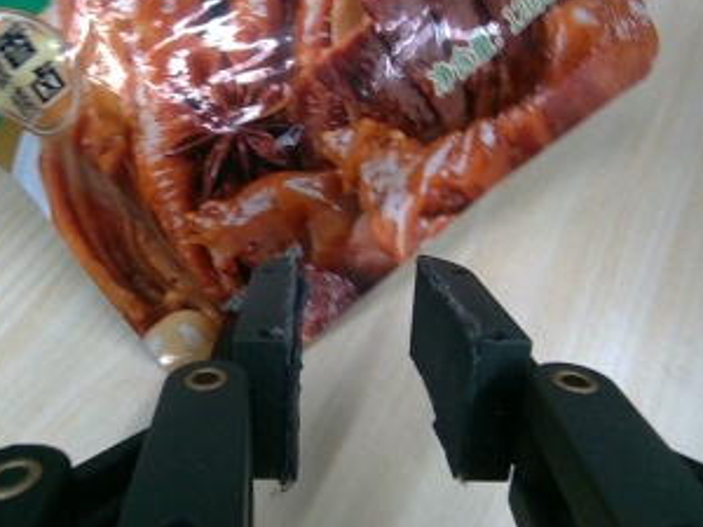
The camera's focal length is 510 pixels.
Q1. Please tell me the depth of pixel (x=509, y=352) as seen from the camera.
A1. 74 millimetres.

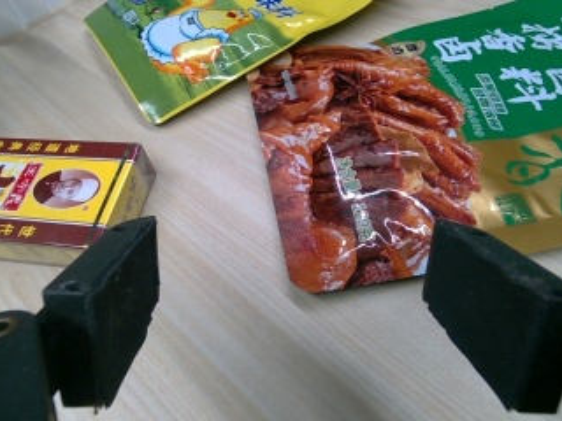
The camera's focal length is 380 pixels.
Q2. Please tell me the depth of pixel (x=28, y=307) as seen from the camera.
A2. 162 millimetres.

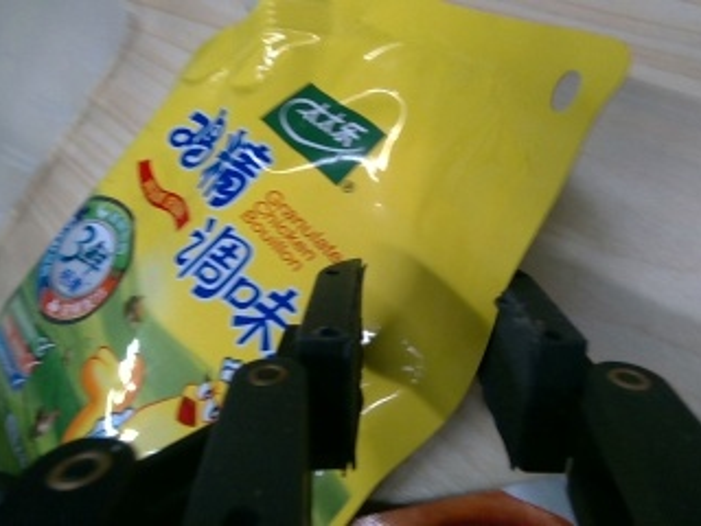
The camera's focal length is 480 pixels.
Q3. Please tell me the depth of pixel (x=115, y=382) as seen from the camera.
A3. 130 millimetres.

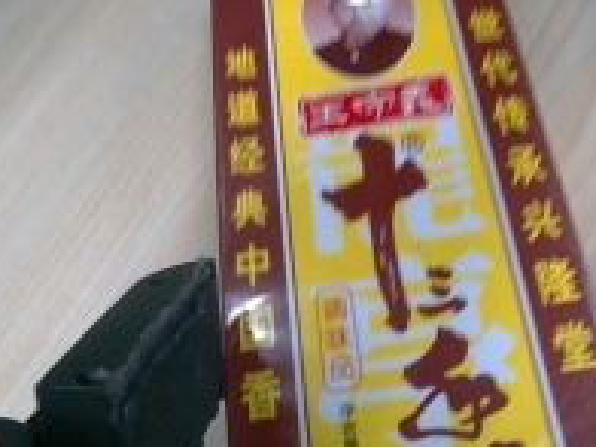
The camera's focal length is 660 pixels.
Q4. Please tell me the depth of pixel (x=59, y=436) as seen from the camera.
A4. 69 millimetres.

